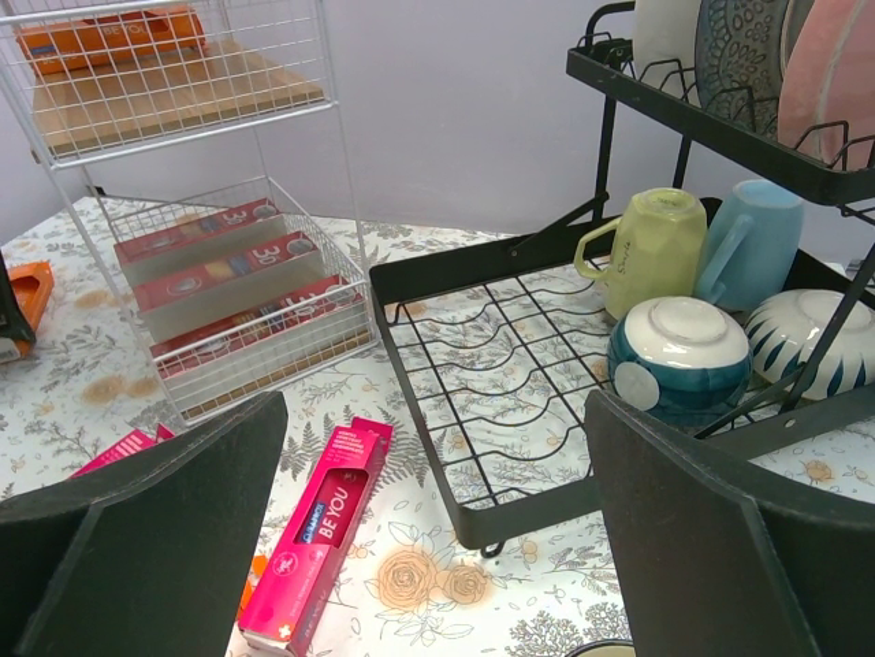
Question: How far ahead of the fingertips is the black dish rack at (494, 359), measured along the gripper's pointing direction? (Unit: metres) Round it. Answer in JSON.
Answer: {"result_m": 0.23}

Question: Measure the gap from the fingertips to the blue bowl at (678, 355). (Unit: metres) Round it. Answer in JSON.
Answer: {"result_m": 0.31}

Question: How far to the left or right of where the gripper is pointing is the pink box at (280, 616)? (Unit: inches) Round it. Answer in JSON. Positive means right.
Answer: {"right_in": -4}

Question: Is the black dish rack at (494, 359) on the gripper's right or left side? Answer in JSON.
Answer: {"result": "right"}

